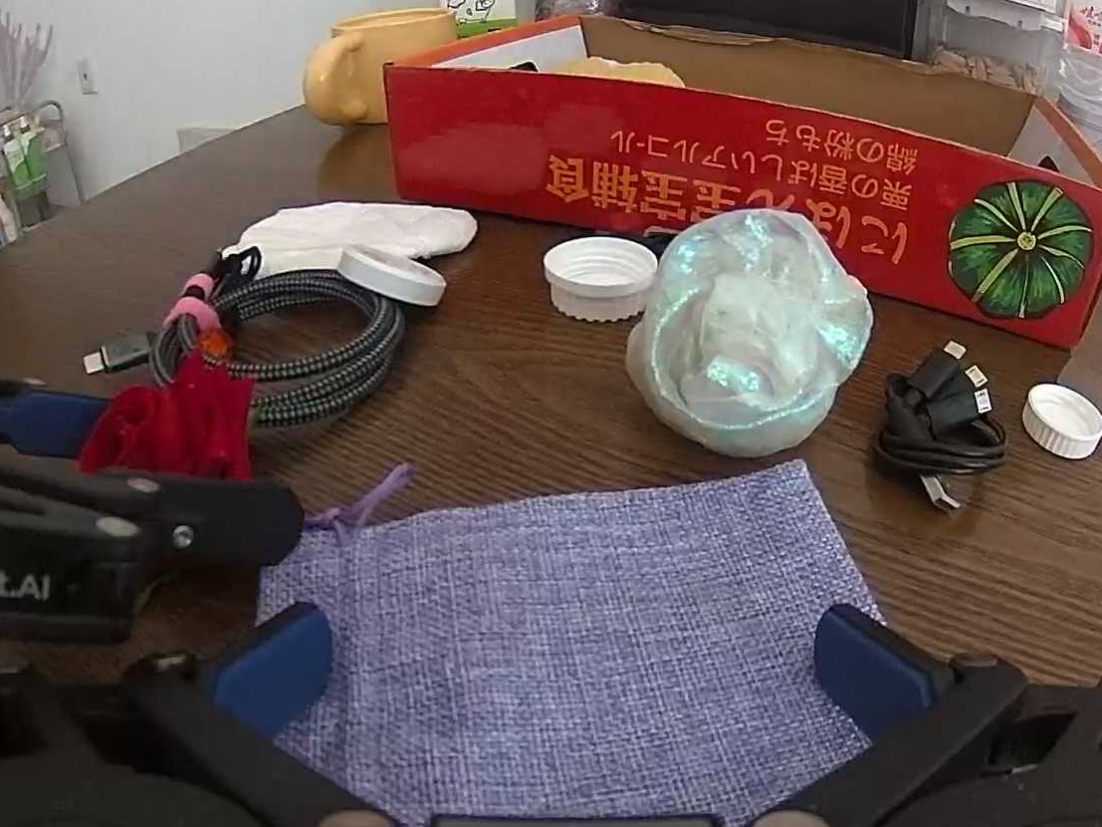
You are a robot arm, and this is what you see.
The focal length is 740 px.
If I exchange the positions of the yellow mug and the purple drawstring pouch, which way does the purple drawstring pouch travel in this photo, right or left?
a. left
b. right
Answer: a. left
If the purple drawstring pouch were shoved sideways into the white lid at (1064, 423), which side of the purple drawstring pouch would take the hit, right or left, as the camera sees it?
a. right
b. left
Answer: a. right
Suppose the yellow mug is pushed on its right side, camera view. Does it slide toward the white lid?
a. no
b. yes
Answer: a. no
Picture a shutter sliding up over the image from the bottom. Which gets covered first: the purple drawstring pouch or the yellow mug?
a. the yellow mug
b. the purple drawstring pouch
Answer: b. the purple drawstring pouch
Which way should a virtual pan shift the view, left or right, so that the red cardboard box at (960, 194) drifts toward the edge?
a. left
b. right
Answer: a. left
